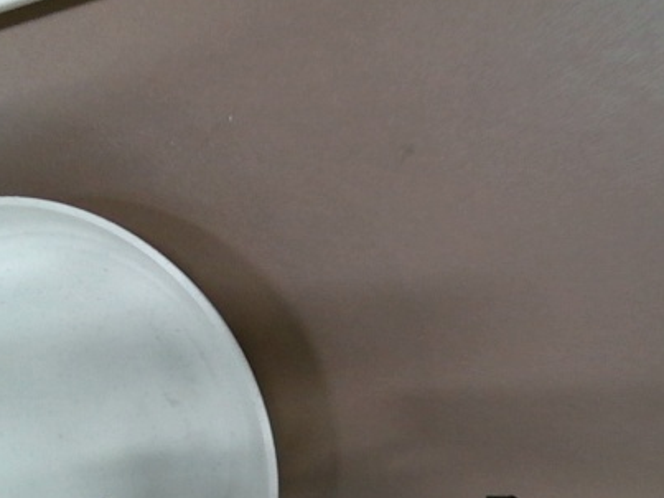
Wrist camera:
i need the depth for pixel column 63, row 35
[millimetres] 234
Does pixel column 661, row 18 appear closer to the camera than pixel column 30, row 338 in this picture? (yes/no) yes
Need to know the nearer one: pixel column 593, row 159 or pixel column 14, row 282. pixel column 593, row 159
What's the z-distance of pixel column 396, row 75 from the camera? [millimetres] 210
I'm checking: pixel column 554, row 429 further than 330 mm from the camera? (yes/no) no
